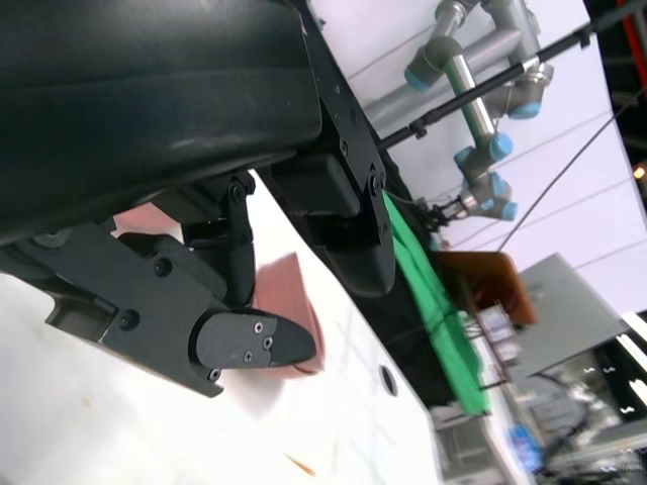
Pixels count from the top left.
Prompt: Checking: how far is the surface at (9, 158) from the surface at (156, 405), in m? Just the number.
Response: 0.27

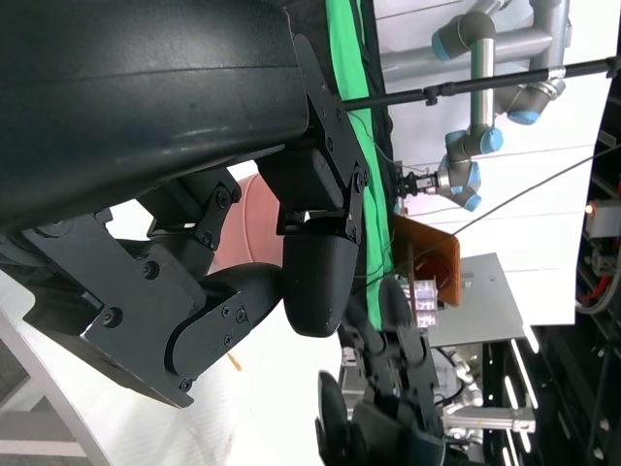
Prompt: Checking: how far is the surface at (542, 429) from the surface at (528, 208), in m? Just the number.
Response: 2.96

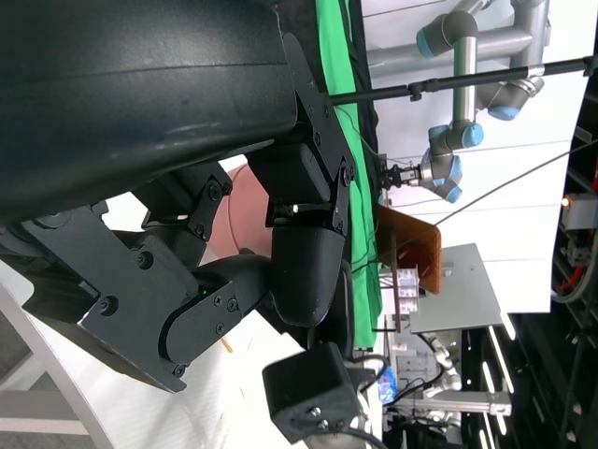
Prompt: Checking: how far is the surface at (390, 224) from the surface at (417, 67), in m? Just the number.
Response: 0.85

